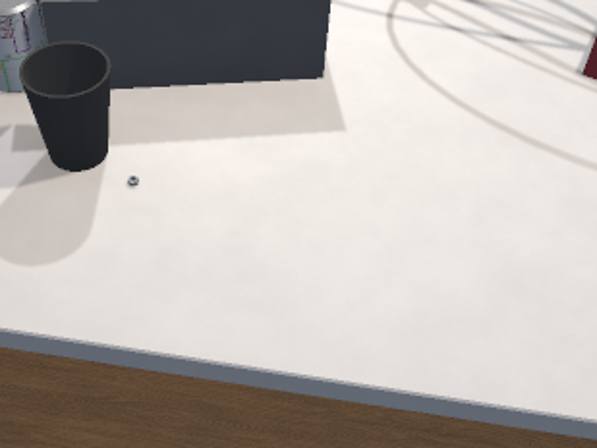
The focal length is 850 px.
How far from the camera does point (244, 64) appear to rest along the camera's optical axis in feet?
3.11

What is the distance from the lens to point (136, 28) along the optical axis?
0.89 metres

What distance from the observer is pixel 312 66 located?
3.169ft

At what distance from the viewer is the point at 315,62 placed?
0.96 m

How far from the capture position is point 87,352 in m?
0.75

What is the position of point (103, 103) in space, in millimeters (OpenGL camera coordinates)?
(-187, 116, -811)

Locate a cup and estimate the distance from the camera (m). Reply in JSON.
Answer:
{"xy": [70, 116], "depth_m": 0.795}

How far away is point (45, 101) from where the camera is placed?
0.78 metres

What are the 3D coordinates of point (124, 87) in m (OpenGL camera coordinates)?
(-0.196, 0.154, -0.949)

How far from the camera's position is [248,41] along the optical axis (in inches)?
36.40

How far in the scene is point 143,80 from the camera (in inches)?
37.18
